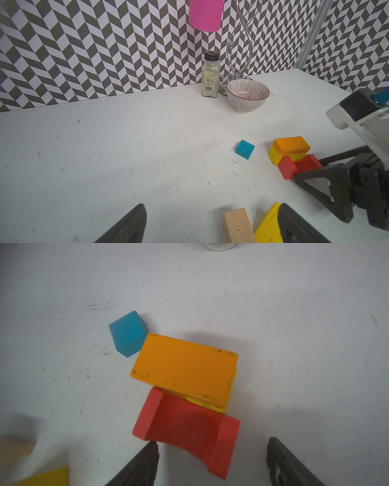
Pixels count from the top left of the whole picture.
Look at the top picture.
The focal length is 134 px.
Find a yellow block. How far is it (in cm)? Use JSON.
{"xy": [273, 156], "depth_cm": 26.8}
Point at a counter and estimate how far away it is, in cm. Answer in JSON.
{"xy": [104, 158], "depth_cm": 25.9}
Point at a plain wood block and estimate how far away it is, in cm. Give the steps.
Location: (237, 225)
Opposite edges: (226, 231), (251, 224)
Apparent span = √((251 - 226)² + (231 - 224)²) = 26 px
Actual span ≈ 3.1 cm
Depth = focal length × actual span / apparent span = 134 × 3.1 / 26 = 16.0 cm
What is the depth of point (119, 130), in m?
0.31
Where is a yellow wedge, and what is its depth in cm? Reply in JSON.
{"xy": [267, 227], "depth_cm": 18.2}
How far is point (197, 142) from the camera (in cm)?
30.0
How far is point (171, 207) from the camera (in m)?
0.20
